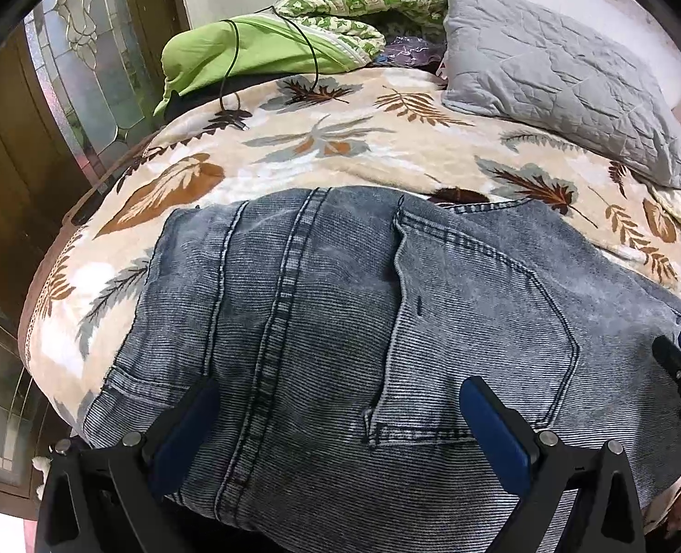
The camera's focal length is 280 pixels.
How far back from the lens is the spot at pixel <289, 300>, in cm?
12.1 cm
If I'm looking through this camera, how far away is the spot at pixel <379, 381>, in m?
0.105 m
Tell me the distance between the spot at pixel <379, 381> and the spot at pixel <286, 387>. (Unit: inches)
1.5 in
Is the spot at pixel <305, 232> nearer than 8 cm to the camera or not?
No
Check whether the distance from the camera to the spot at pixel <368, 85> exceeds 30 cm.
Yes
